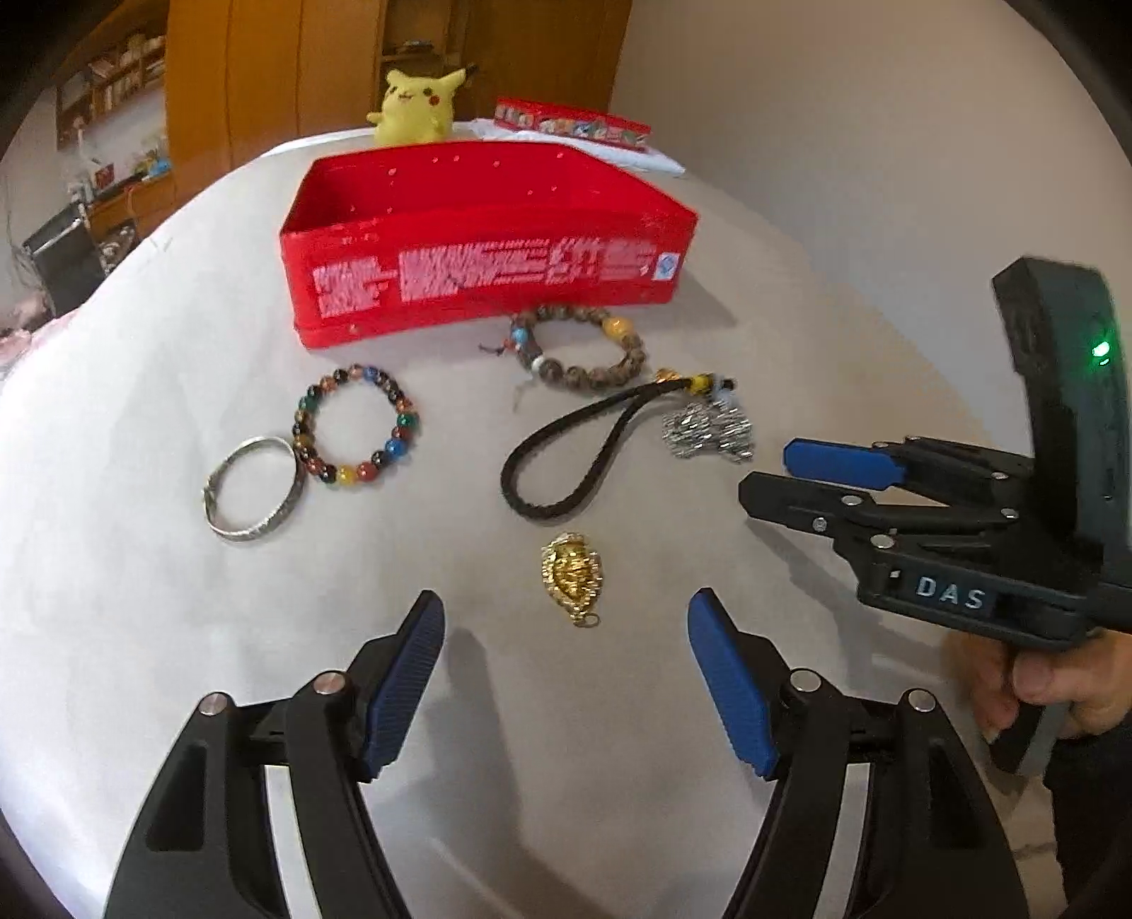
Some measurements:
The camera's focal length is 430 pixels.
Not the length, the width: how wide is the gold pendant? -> 2.0 centimetres
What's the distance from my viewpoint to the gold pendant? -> 14.3 centimetres
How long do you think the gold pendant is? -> 3.2 centimetres
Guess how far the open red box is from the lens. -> 21.1 centimetres
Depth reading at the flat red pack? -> 56.3 centimetres
